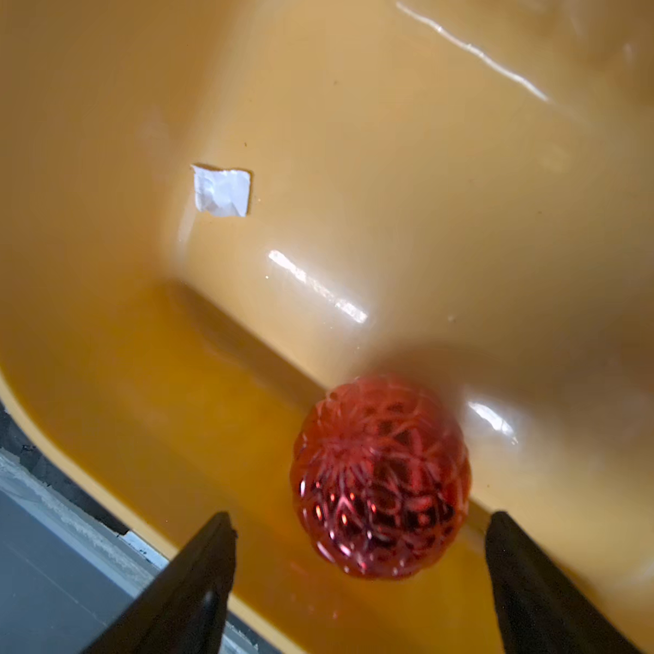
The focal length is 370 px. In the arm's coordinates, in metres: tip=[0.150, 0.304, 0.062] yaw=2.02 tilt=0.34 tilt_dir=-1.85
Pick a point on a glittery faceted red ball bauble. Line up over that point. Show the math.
Glittery faceted red ball bauble: at (380, 468)
Where the gripper would land: (363, 527)
Offset right in the image ≈ 0.003 m
Offset up in the image ≈ 0.013 m
Image right, in the arm's axes = (cos(yaw), sin(yaw)) = (cos(2.02), sin(2.02)) = (-0.434, 0.901)
Image up, in the arm's axes = (-sin(yaw), cos(yaw)) = (-0.901, -0.434)
Move = offset right × image right + offset up × image up = 0.003 × (-0.434, 0.901) + 0.013 × (-0.901, -0.434) = (-0.013, -0.003) m
New position = tip + move = (0.150, 0.304) + (-0.013, -0.003) = (0.137, 0.301) m
Distance to move = √((-0.013)² + (-0.003)²) = 0.013 m
Lined up before moving (within 0.02 m)? 0.013 < 0.02, so yes
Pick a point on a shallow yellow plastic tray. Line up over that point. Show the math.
Shallow yellow plastic tray: at (540, 180)
Where the gripper would land: (363, 527)
Offset right in the image ≈ 0.042 m
Offset up in the image ≈ 0.085 m
Image right, in the arm's axes = (cos(yaw), sin(yaw)) = (cos(2.02), sin(2.02)) = (-0.434, 0.901)
Image up, in the arm's axes = (-sin(yaw), cos(yaw)) = (-0.901, -0.434)
Move = offset right × image right + offset up × image up = 0.042 × (-0.434, 0.901) + 0.085 × (-0.901, -0.434) = (-0.095, 0.001) m
New position = tip + move = (0.150, 0.304) + (-0.095, 0.001) = (0.055, 0.305) m
Distance to move = √((-0.095)² + 0.001²) = 0.095 m
Lined up before moving (within 0.02 m)? 0.095 ≥ 0.02, so no
